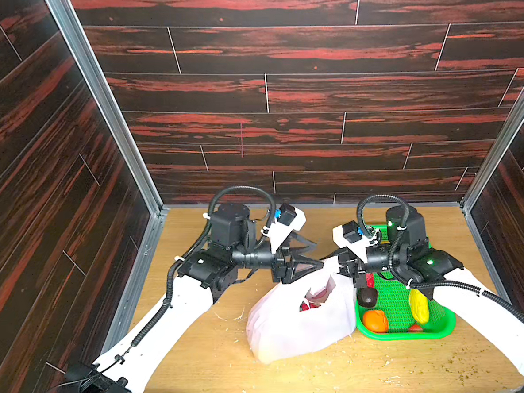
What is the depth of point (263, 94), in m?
0.904
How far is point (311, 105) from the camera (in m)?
0.924
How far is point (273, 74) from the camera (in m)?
0.850
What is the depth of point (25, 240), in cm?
66.7
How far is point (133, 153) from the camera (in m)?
1.047
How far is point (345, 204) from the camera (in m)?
1.230
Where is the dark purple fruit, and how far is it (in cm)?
(367, 297), 92.5 cm
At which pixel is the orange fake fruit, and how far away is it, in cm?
(375, 321), 86.7 cm
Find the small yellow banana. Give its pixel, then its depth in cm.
(420, 312), 89.7 cm
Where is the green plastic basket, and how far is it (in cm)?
(399, 312), 94.0 cm
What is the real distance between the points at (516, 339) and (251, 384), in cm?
61.6
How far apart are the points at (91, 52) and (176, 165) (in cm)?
36.5
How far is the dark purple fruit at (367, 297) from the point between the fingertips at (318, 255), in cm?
32.5
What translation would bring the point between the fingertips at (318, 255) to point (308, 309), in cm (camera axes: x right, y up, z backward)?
-2.2, -11.4, -1.1
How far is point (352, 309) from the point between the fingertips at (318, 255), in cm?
17.1
